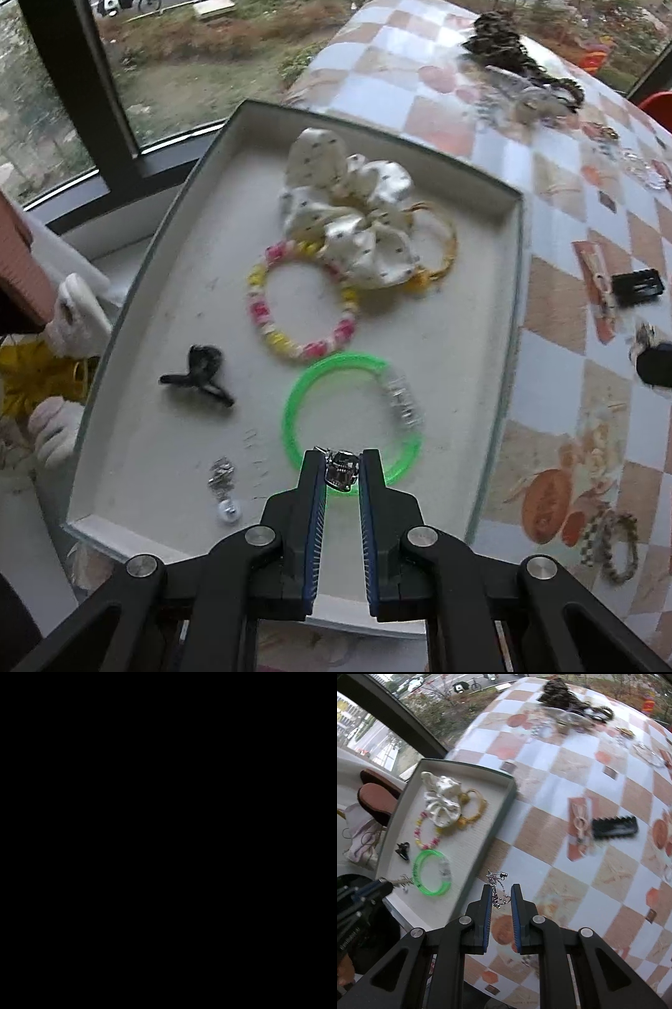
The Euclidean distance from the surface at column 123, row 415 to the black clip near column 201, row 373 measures 6.1 cm.
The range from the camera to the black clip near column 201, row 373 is 19.3 cm.
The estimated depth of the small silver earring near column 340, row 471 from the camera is 12.7 cm.
